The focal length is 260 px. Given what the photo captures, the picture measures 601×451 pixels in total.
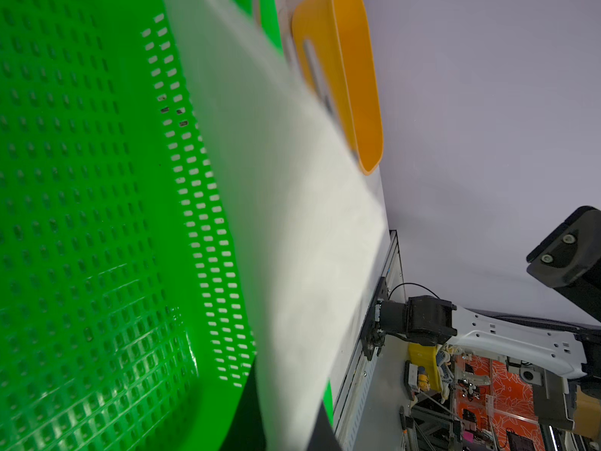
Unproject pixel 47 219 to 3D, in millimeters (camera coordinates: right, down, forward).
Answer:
(-132, -3, 125)

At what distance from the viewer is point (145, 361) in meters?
0.167

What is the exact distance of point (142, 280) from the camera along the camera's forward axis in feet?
0.546

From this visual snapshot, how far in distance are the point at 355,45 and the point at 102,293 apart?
1.574 ft

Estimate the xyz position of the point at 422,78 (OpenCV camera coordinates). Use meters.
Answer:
(0.297, -0.337, 0.646)

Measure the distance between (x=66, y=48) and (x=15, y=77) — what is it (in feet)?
0.102

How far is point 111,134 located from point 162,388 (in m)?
0.144

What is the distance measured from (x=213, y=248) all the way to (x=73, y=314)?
0.083 metres

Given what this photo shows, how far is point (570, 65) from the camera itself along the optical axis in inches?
21.14

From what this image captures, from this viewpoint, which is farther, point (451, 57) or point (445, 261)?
point (445, 261)

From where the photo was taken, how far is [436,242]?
2.676ft

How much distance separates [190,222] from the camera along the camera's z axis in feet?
0.564

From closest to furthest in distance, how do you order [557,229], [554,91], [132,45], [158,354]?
[132,45]
[158,354]
[557,229]
[554,91]

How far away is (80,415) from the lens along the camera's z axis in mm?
136

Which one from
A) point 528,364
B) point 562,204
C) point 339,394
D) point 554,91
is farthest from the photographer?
point 562,204

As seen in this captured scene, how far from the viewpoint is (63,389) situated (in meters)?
0.130

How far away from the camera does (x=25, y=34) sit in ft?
0.386

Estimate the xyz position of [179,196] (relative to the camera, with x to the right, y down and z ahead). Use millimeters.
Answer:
(-82, -18, 169)

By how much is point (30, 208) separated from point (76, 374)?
8.8 cm

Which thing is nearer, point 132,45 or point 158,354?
point 132,45

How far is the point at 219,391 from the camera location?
0.204 meters

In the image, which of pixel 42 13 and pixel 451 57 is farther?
pixel 451 57
